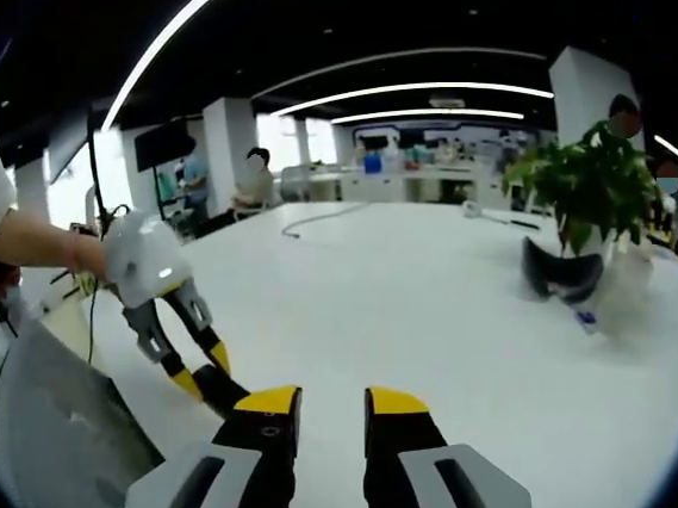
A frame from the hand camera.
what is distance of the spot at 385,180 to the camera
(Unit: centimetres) About 272.2 cm
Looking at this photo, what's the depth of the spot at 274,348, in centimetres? About 31.2 cm
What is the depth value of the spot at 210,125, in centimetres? About 365.9 cm
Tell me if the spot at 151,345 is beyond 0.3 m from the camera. No
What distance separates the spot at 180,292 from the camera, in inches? About 8.8 in
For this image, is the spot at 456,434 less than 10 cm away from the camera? No
